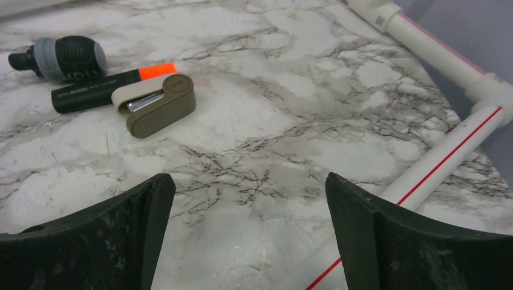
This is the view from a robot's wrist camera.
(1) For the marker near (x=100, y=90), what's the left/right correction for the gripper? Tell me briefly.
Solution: About 0.13 m to the left, I think.
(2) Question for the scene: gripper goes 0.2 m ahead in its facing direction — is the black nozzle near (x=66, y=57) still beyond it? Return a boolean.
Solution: false
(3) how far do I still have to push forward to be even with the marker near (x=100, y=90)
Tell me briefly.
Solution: 0.10 m forward.
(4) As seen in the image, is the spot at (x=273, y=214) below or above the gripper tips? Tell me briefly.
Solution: The spot at (x=273, y=214) appears below the gripper tips in the image.
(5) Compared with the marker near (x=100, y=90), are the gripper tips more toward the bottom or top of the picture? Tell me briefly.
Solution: The gripper tips are closer to the bottom edge than the marker near (x=100, y=90).
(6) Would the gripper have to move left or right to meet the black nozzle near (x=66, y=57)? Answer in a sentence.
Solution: I'd say left.
